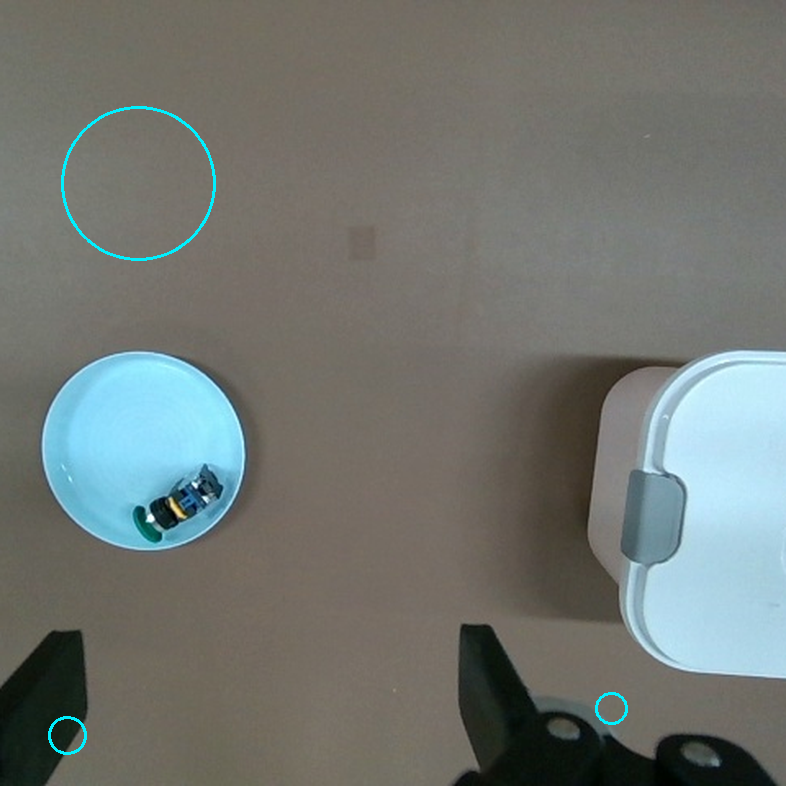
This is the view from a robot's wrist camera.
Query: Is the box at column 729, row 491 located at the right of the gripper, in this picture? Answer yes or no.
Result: yes
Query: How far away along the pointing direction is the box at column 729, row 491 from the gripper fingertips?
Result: about 26.5 centimetres
